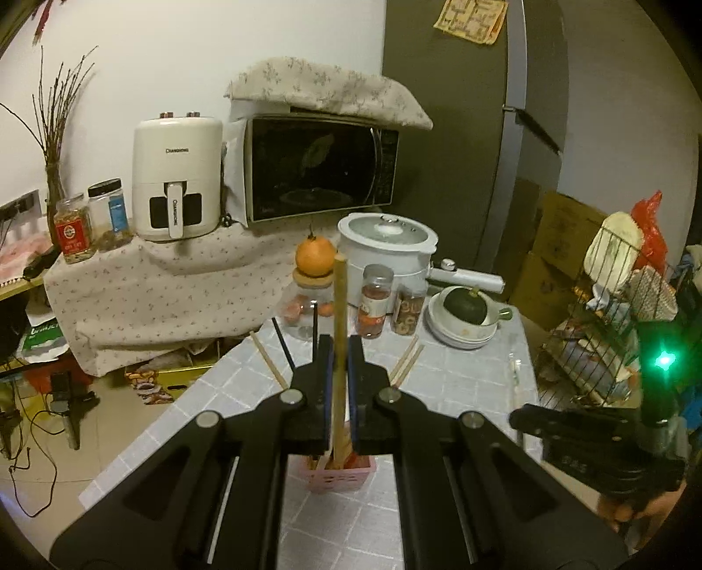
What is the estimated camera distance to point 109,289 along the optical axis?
1.514 feet

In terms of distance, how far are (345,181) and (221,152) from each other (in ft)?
1.131

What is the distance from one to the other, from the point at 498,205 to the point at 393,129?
38.6 centimetres

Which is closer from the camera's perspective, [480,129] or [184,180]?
[184,180]

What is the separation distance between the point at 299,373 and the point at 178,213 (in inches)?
20.51

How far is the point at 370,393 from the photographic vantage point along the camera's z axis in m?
0.081

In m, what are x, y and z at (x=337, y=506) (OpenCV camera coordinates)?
(-0.002, 0.294, 0.251)

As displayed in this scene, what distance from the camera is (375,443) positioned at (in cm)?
6.5

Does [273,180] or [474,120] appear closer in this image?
[273,180]

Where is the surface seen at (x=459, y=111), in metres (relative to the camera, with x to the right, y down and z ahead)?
(0.386, -0.532, 0.687)

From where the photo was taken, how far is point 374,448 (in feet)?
0.217

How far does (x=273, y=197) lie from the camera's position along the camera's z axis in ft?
1.934

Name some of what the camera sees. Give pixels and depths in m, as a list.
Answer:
- long wooden chopstick (339,307): 0.119 m
- pink utensil holder (338,478): 0.234 m

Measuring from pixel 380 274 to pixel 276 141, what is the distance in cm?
36.1

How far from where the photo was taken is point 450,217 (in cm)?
84.7

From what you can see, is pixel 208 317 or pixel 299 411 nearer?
pixel 299 411

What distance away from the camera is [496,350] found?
1.702 feet

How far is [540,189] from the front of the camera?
828 mm
